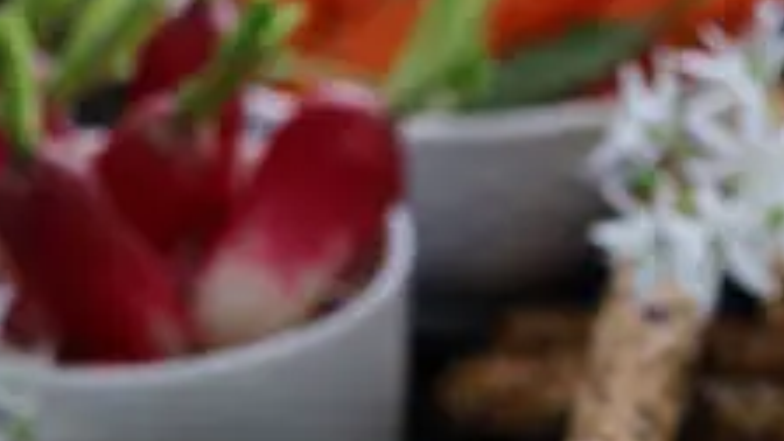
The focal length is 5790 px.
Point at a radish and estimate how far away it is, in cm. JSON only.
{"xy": [302, 218], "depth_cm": 89.8}
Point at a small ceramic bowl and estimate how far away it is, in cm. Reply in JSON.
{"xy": [239, 407], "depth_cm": 89.2}
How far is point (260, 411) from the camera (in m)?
0.89
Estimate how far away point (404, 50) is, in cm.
95.0
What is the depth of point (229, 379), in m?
0.89
